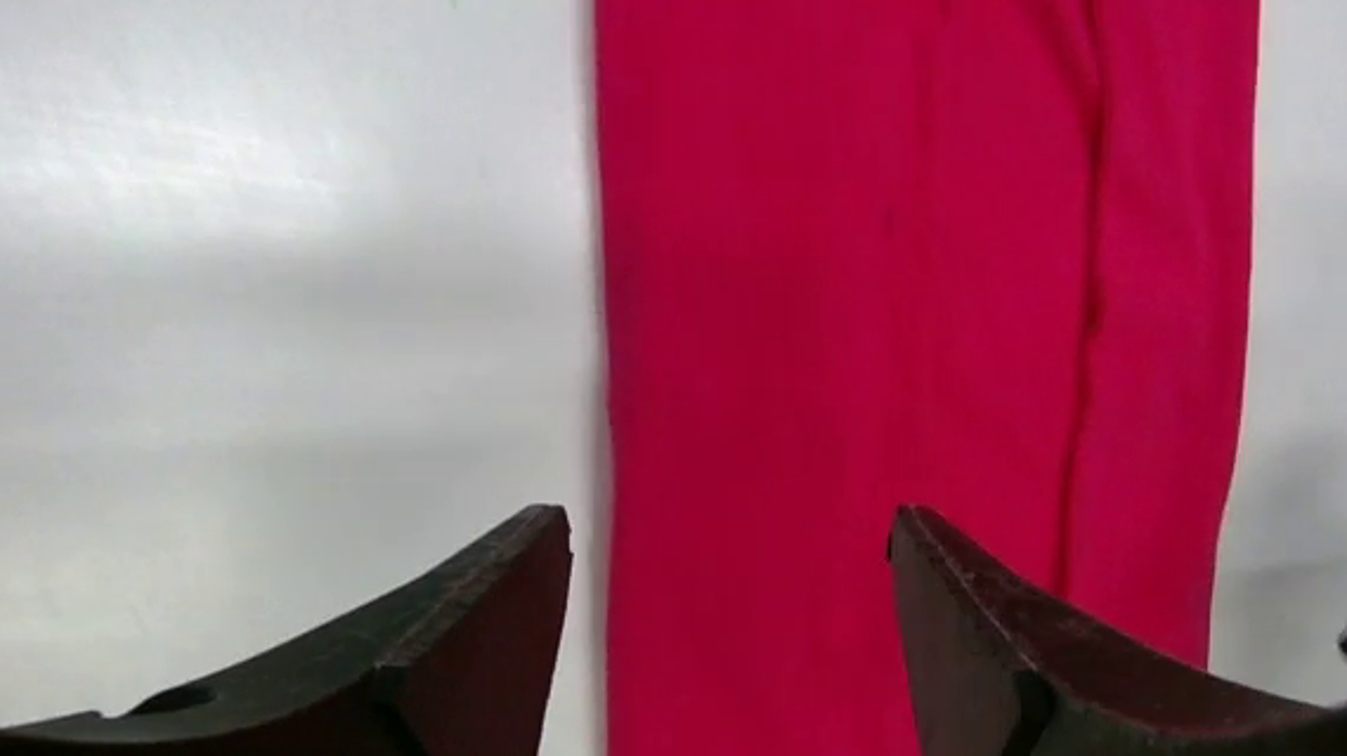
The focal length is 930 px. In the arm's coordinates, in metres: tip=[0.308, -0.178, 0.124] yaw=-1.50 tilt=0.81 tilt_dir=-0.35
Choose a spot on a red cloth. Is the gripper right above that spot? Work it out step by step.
Red cloth: pixel (927, 88)
Spot straight below the gripper: (575, 413)
Gap right in the picture: about 0.108 m
Gap up in the picture: about 0.091 m
Picture right, in the arm's axes = (cos(yaw), sin(yaw)) = (cos(-1.50), sin(-1.50)) = (0.071, -0.997)
Picture up, in the arm's axes = (-sin(yaw), cos(yaw)) = (0.997, 0.071)
Move = gap right * picture right + gap up * picture up = 0.108 * (0.071, -0.997) + 0.091 * (0.997, 0.071) = (0.098, -0.101) m
Target = tip + move = (0.308, -0.178) + (0.098, -0.101) = (0.406, -0.279) m
Distance to move = sqrt(0.098^2 + (-0.101)^2) = 0.141 m
Lined up (within 0.02 m)? 0.141 >= 0.02, so no
